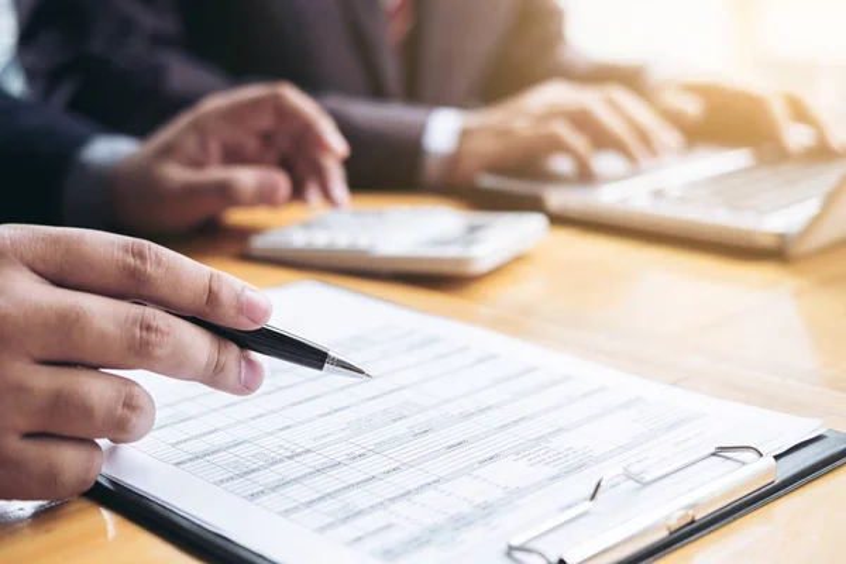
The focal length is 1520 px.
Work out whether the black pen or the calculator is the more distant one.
The calculator is further.
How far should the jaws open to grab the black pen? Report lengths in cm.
Approximately 1.2 centimeters.
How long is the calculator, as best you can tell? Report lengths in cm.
I'd guess 17.0 centimeters.
